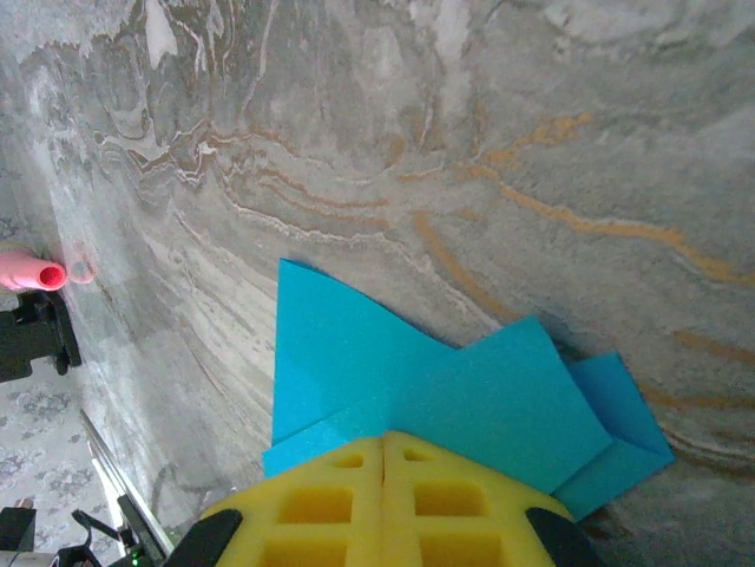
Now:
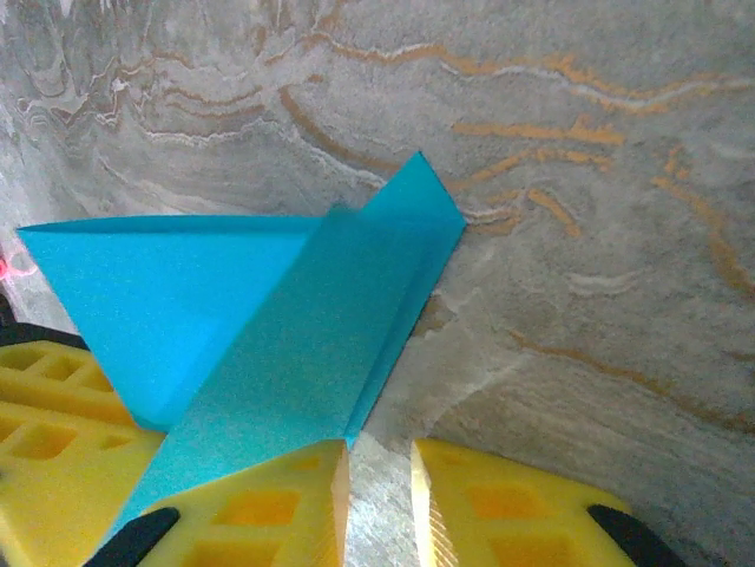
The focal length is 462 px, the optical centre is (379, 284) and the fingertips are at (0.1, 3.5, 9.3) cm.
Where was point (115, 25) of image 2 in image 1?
[209, 89]
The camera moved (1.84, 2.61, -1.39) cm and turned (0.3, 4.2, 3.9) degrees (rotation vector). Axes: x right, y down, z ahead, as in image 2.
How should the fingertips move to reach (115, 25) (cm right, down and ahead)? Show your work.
In image 1: (209, 89)
Lens distortion: small
Corrected for the turn = (209, 89) rotated by (-0.3, -4.2, -3.9) degrees = (156, 99)
Disparity in y = 99 - 25 = 74 px
Pixels from centre = 99 - 284 = -185 px
Depth = (focal length * move down - pixels from centre * move ahead) / disparity = (462 * 2.61 - (-185) * (-1.39)) / 74 = (1205.82 - 257.15) / 74 = 948.67 / 74 = 12.8 cm
Right of the camera = (x - centre x) * depth / focal length = (115 - 379) * 12.8 / 462 = -7.3 cm
Down from the camera = (y - centre y) * depth / focal length = (25 - 284) * 12.8 / 462 = -7.2 cm
Offset = (right, down, depth) - fingertips = (-7.3, -7.2, 12.8) - (0.1, 3.5, 9.3) = (-7.4, -10.7, 3.5) cm
Between the fingers? no
